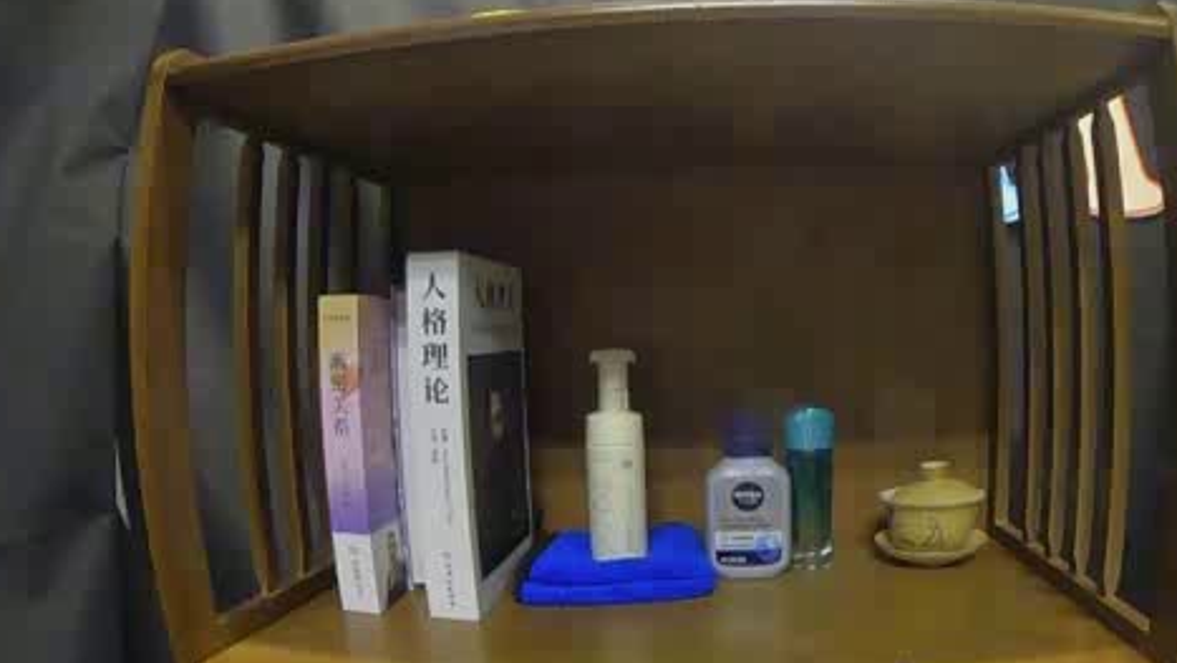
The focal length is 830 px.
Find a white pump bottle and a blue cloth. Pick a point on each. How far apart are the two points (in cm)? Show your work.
White pump bottle: pixel (608, 432), depth ≈ 60.5 cm
Blue cloth: pixel (664, 576), depth ≈ 55.0 cm
Offset across the image ≈ 11.7 cm
Depth offset = 60.5 - 55.0 = 5.5 cm
Straight-line distance = sqrt(offset across the image^2 + depth offset^2) = sqrt(11.7^2 + 5.5^2) = 12.9 cm
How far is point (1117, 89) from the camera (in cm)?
45.7
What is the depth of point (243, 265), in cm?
46.3
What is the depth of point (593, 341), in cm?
71.2
